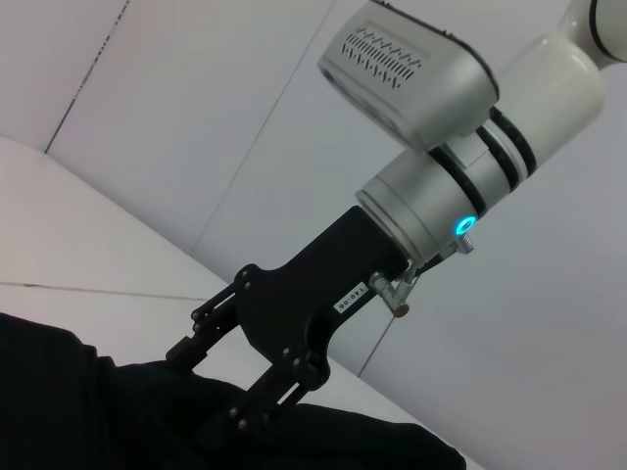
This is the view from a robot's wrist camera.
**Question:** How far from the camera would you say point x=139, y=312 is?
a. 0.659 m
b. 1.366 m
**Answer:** a

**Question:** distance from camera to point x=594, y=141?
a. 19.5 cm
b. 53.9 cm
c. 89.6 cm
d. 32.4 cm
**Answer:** c

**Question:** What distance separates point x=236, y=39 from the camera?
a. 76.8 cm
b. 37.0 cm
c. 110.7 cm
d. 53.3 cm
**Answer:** c

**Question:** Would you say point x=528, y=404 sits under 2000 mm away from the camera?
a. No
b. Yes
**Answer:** b

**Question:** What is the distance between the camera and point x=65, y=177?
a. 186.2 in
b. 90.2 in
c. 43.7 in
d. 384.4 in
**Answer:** c

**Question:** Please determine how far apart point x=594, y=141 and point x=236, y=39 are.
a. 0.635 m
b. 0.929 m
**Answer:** a

